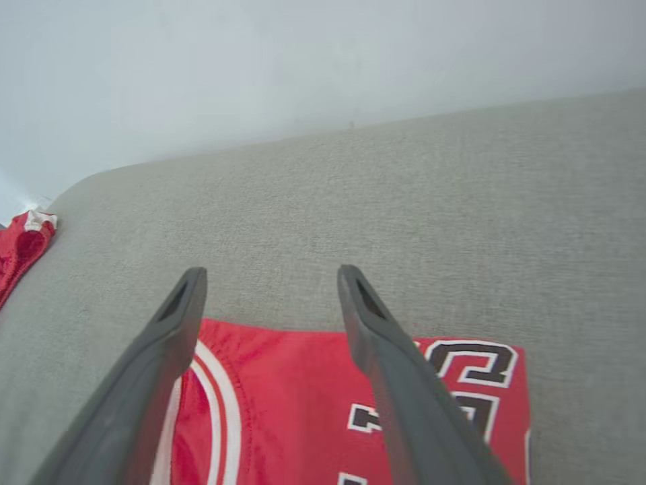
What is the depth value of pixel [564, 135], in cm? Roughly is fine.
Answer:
About 28 cm.
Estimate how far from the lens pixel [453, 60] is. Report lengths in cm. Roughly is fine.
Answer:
About 47 cm.
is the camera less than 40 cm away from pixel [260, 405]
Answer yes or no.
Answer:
Yes.
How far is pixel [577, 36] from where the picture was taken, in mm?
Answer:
About 420 mm.
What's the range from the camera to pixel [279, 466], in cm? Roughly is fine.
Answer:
About 15 cm.
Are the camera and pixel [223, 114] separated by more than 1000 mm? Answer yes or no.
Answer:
No.
